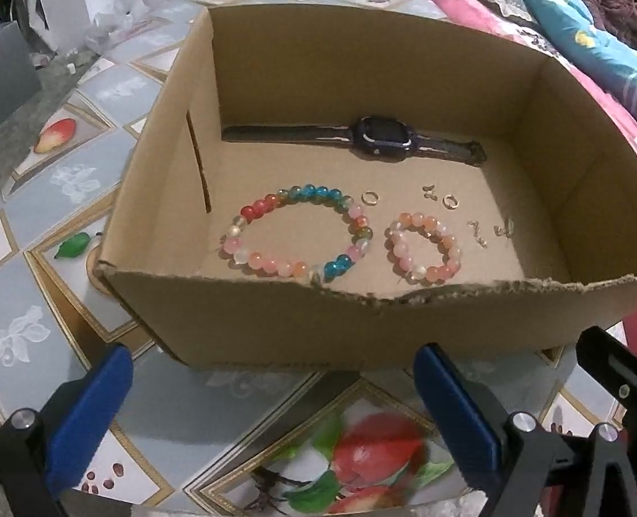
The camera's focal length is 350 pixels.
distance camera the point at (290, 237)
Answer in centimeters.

23.2 cm

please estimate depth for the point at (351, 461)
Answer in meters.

0.165 m

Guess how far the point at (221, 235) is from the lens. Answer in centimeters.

22.8 cm

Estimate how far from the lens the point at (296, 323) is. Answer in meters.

0.112 m

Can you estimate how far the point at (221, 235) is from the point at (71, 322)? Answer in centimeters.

11.9 cm

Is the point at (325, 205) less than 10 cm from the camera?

nope

